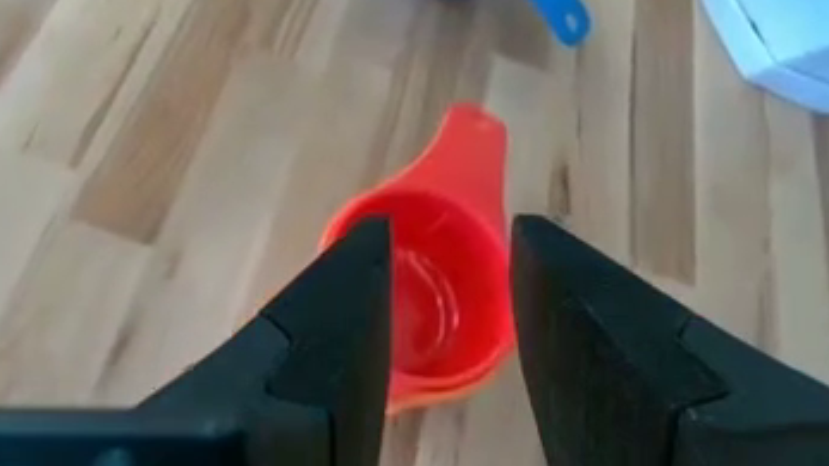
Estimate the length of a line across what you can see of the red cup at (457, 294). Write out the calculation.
True size ≈ 8.9 cm
Edges: (404, 168), (491, 372)
Size in pixels = √((491 − 404)² + (372 − 168)²) = 222 px
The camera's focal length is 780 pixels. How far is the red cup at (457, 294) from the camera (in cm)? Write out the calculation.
Depth = focal length × true size / size in pixels = 780 × 8.9 / 222 = 31.3 cm
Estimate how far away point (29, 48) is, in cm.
36.2
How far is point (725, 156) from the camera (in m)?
0.46
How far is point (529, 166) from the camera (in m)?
0.42
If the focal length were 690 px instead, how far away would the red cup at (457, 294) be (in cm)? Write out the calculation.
Depth = focal length × true size / size in pixels = 690 × 8.9 / 222 = 27.7 cm
